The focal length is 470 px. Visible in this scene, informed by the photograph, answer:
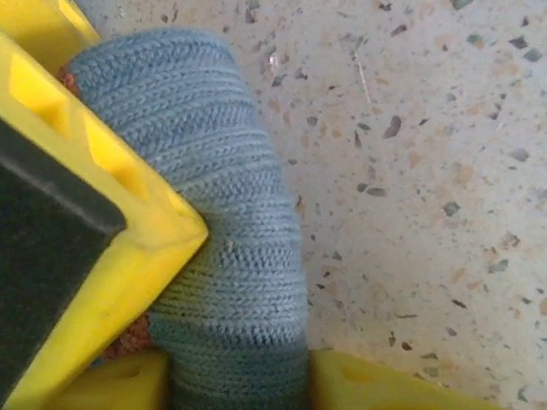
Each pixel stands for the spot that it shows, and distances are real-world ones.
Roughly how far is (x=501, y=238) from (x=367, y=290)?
0.080 feet

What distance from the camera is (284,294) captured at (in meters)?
0.079

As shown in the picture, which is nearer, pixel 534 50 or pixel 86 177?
pixel 86 177

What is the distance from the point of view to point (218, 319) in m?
0.076

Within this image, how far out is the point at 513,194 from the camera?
0.256 feet

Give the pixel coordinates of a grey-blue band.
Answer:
(224, 215)

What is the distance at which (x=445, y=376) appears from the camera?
0.276ft

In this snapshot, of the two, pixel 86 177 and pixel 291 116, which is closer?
pixel 86 177

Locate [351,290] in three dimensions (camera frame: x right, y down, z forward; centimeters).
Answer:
(1.5, 1.6, 9.0)

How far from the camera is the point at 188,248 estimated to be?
6.5 centimetres

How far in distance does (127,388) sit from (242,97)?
5.2cm

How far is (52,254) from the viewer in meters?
0.041

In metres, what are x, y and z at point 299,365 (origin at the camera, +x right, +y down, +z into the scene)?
(0.004, 0.027, 0.081)

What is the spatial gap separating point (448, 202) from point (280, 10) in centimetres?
4.8

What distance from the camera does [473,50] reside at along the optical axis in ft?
0.259

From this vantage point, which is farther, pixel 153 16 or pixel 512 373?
pixel 153 16

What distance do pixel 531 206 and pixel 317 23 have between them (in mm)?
49

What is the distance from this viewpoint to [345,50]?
3.45 inches
